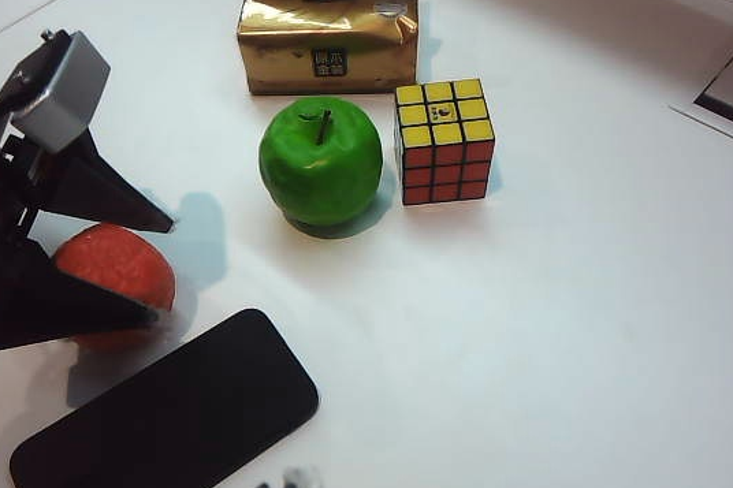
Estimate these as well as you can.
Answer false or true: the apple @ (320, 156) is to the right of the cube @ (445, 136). false
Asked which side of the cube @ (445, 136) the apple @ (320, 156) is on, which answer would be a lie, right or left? right
